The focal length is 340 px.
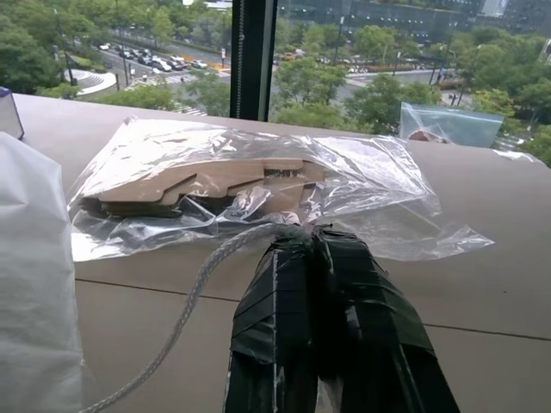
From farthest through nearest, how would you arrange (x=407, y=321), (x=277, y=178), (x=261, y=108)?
(x=261, y=108)
(x=277, y=178)
(x=407, y=321)

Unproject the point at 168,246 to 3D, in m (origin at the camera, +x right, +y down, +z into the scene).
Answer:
(-0.084, 0.033, 0.280)

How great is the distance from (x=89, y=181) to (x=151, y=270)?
11.9 centimetres

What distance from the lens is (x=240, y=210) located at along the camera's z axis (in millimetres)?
287

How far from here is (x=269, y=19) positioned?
2.518 feet

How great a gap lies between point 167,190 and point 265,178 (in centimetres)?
9.0

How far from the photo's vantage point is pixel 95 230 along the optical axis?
0.287m

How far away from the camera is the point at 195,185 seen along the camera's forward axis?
12.08 inches

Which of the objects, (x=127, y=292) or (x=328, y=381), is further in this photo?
(x=127, y=292)

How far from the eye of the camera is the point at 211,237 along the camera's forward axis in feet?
0.927

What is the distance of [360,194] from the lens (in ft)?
1.020

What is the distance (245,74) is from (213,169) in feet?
1.904

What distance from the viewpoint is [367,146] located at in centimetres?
38.8

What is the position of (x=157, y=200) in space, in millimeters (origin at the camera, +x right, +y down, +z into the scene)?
(-97, -5, 293)

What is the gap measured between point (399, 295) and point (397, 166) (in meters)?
0.318

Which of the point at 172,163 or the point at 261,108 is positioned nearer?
the point at 172,163

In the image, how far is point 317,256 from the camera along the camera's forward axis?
0.080 metres
